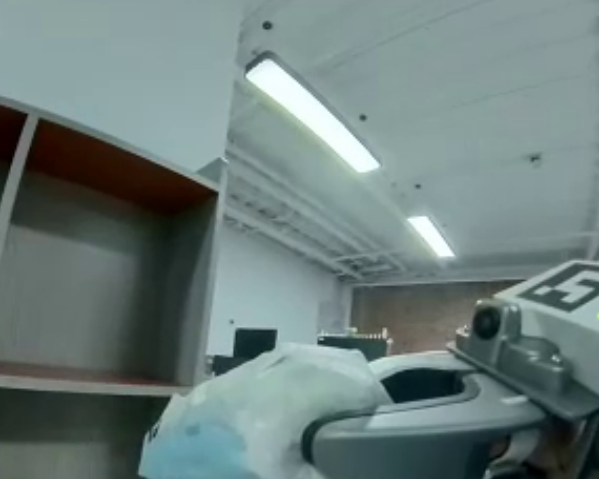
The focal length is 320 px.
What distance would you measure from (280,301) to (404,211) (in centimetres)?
194.2

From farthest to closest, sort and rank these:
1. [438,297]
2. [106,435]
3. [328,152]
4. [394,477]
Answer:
1. [438,297]
2. [328,152]
3. [106,435]
4. [394,477]

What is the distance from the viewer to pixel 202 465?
0.350ft

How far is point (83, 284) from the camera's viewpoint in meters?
0.373

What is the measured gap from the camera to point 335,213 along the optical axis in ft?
13.506

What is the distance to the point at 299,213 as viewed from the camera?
4171 millimetres

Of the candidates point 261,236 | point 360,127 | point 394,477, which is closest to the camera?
point 394,477

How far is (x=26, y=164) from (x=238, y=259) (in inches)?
145.07

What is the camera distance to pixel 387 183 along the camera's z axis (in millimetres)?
3524

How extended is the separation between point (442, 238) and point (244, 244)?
2.293 meters

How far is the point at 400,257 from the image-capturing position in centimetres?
506.3

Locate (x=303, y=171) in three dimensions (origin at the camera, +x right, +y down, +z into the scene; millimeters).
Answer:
(52, -673, 3343)

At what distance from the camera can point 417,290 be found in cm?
538.1

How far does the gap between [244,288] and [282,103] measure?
99.53 inches

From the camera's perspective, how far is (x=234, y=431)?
107 millimetres

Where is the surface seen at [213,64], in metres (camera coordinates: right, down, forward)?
(-0.165, -0.401, 0.698)

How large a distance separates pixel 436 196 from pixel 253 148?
199.3cm

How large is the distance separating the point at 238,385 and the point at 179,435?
3.7 centimetres

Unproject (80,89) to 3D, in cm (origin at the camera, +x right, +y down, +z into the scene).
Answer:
(-32.1, -26.9, 43.6)

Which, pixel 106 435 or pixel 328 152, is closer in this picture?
pixel 106 435

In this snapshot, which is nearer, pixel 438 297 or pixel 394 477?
pixel 394 477

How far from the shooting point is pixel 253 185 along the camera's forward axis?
366.1 centimetres
